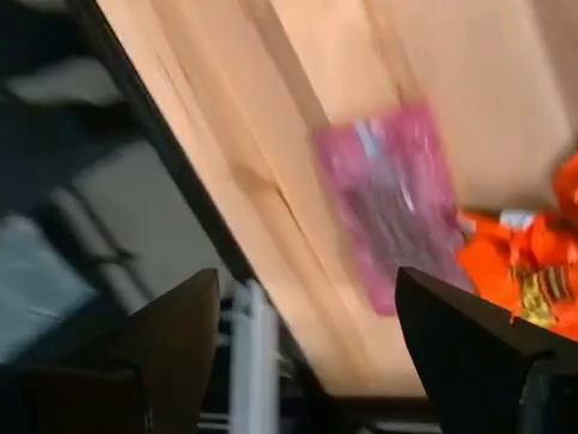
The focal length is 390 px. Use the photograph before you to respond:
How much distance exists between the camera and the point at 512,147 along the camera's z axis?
0.162 meters

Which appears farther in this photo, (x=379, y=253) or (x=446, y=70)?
(x=379, y=253)

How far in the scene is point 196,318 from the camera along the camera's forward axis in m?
0.080

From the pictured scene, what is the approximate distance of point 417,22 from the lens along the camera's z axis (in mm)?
156

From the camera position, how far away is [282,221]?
0.766 feet

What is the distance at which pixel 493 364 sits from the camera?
67 mm

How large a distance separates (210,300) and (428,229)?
0.136m

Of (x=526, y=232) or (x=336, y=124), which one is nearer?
(x=526, y=232)

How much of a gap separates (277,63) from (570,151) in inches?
5.08

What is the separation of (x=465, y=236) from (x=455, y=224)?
16 millimetres

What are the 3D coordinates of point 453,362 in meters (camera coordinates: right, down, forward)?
(0.033, 0.029, 0.079)

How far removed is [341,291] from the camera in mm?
239

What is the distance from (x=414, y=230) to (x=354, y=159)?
47mm

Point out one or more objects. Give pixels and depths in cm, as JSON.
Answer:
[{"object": "pink candy", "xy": [395, 198], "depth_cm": 19.4}]

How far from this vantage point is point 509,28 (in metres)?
0.144

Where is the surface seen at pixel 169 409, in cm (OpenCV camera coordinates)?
(-2.1, 3.4, 6.8)

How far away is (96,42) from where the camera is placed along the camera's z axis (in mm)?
227

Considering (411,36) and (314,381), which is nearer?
(411,36)
